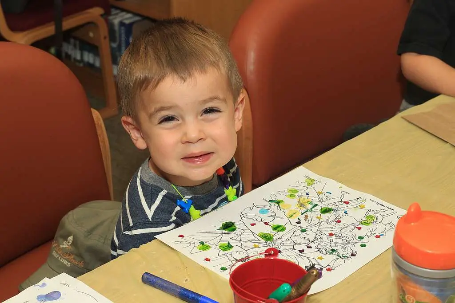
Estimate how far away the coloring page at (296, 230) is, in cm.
142.4
